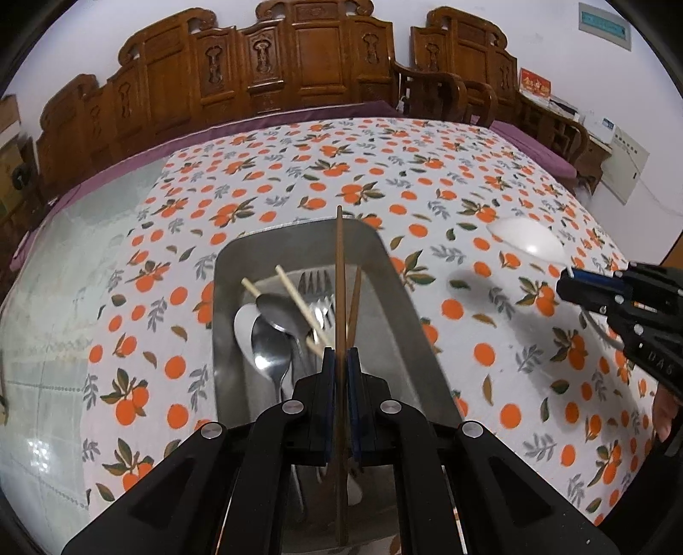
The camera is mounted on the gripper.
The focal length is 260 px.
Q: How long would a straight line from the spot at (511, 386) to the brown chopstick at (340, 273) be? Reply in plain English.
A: The Euclidean distance from the spot at (511, 386) to the brown chopstick at (340, 273) measures 6.5 inches.
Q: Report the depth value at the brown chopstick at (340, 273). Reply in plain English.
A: From where the picture was taken, the brown chopstick at (340, 273) is about 6.1 inches away.
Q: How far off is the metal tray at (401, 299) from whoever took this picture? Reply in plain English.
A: The camera's distance to the metal tray at (401, 299) comes out to 6.7 inches.
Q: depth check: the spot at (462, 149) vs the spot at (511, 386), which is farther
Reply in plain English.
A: Looking at the spot at (462, 149) and the spot at (511, 386), the one further back is the spot at (462, 149).
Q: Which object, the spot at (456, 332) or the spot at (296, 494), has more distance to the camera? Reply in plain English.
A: Ranking the spot at (456, 332) and the spot at (296, 494) by depth, the farther comes out as the spot at (456, 332).
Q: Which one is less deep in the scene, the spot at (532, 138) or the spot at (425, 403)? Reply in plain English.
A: Of the spot at (532, 138) and the spot at (425, 403), the camera is closer to the spot at (425, 403).
